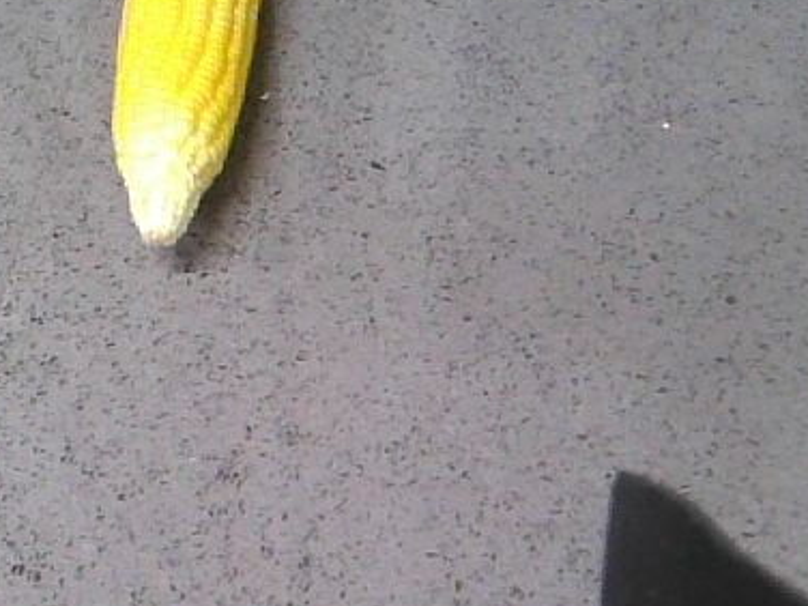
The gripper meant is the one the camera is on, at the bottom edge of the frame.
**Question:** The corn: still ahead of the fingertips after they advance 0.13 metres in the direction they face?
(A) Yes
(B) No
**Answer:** A

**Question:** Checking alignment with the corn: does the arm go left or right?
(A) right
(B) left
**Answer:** B

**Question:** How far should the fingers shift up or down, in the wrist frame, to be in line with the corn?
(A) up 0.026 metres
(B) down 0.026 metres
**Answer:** A

